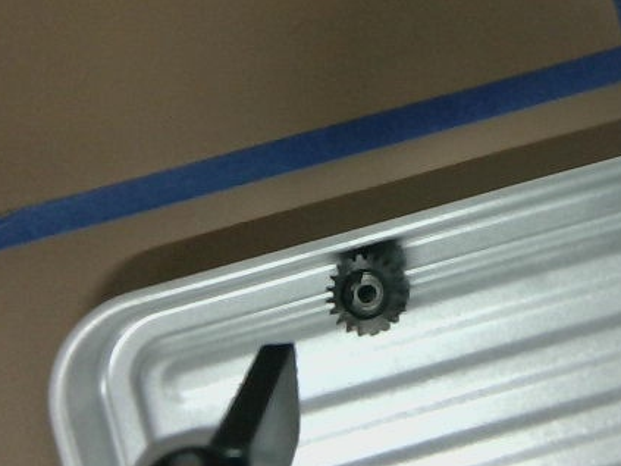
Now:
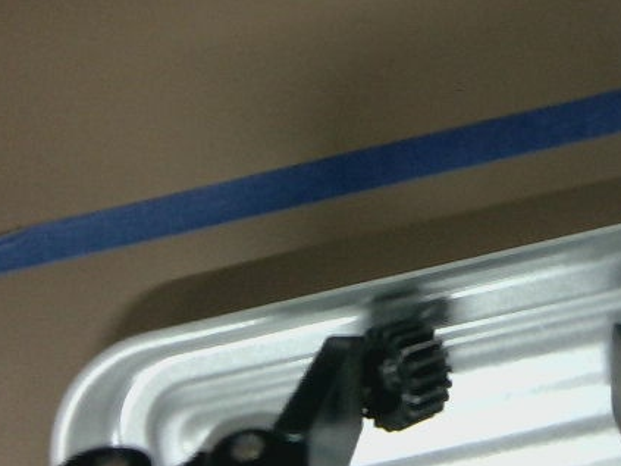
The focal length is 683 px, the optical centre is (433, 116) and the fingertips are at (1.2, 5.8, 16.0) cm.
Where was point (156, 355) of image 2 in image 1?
[136, 312]
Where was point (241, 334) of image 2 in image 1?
[214, 289]
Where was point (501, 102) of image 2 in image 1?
[427, 87]
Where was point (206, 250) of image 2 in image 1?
[178, 222]
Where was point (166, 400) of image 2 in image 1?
[147, 352]
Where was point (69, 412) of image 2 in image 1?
[62, 368]
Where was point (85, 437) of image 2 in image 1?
[77, 388]
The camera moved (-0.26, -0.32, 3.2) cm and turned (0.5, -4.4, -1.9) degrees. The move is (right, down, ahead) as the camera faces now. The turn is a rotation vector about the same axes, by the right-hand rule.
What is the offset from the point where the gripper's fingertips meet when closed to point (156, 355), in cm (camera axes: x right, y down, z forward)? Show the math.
In image 1: (136, 312)
Lens distortion: small
Without the rotation = (136, 312) rotated by (-0.5, 4.4, 1.9) degrees = (190, 304)
Parallax in y = 304 - 355 = -51 px
Pixels from centre = 304 - 116 = 188 px
Depth = (focal length × move down - pixels from centre × move ahead) / parallax = (683 × (-0.32) - 188 × 3.2) / (-51) = (-218.56 - 601.6) / (-51) = -820.16 / (-51) = 16.1 cm
Right of the camera = (x - centre x) × depth / focal length = (156 - 433) × 16.1 / 683 = -6.5 cm
Down from the camera = (y - centre y) × depth / focal length = (355 - 116) × 16.1 / 683 = 5.6 cm
From the fingertips = (right, down, depth) - fingertips = (-6.5, 5.6, 16.1) - (1.2, 5.8, 16.0) = (-7.7, -0.2, 0.1) cm
Between the fingers? no
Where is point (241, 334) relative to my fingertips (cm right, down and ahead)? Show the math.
In image 1: (214, 289)
Lens distortion: small
Without the rotation = (214, 289) rotated by (-0.5, 4.4, 1.9) degrees = (265, 285)
Parallax in y = 285 - 334 = -49 px
Pixels from centre = 285 - 116 = 169 px
Depth = (focal length × move down - pixels from centre × move ahead) / parallax = (683 × (-0.32) - 169 × 3.2) / (-49) = (-218.56 - 540.8) / (-49) = -759.36 / (-49) = 15.5 cm
Right of the camera = (x - centre x) × depth / focal length = (241 - 433) × 15.5 / 683 = -4.4 cm
Down from the camera = (y - centre y) × depth / focal length = (334 - 116) × 15.5 / 683 = 4.9 cm
From the fingertips = (right, down, depth) - fingertips = (-4.4, 4.9, 15.5) - (1.2, 5.8, 16.0) = (-5.6, -0.9, -0.5) cm
Between the fingers? no
